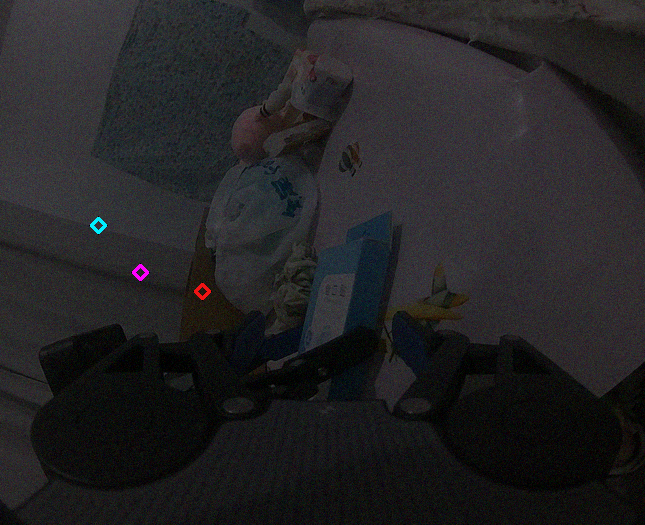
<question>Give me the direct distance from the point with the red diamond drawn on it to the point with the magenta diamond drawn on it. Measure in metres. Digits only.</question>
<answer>1.707</answer>
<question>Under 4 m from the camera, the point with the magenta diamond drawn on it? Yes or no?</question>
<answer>Yes.</answer>
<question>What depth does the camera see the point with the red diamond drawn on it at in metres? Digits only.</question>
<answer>0.429</answer>
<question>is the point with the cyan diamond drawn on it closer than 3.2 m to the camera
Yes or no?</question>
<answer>Yes.</answer>
